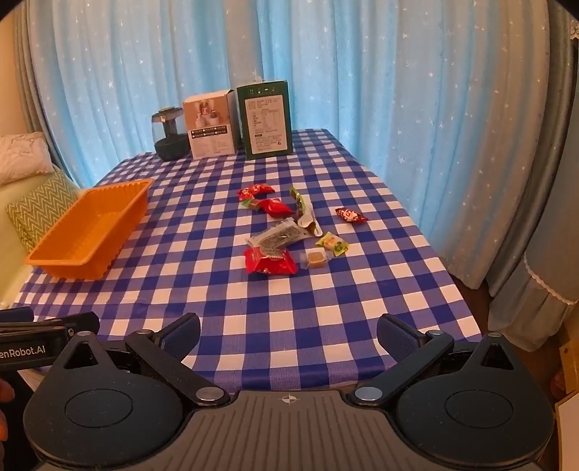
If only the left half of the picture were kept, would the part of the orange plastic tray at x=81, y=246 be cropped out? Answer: no
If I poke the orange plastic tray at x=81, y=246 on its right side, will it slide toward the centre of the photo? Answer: no
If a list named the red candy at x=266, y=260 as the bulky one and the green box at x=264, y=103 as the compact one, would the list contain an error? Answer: yes
